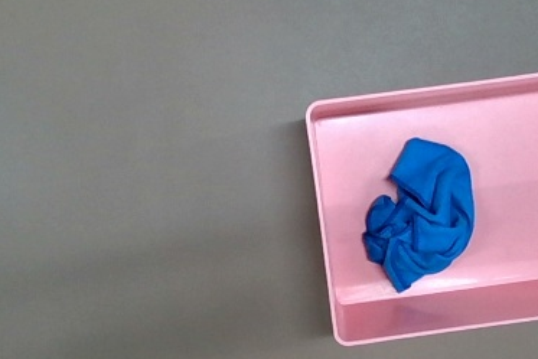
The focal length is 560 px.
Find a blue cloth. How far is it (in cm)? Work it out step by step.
Pixel: (419, 215)
Edge pixels: (390, 278), (458, 153)
Size in pixels = √((458 - 390)² + (278 - 153)²) = 142 px
Physical size ≈ 15.8 cm
Depth = focal length · physical size / size in pixels = 560 · 15.8 / 142 = 62.3 cm
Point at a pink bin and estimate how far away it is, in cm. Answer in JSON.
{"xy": [335, 228], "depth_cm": 63.9}
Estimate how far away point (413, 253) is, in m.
0.610
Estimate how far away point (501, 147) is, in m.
0.623
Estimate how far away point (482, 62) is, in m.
0.606
